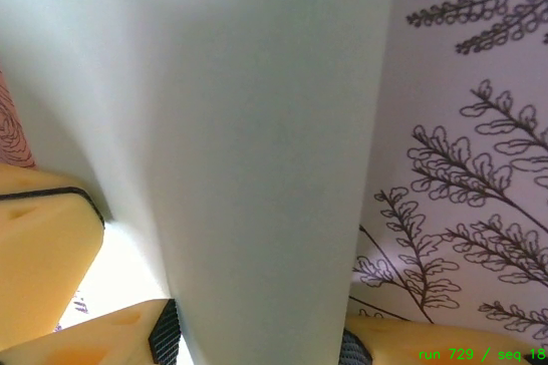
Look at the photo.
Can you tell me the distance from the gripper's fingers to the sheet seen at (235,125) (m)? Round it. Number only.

0.05

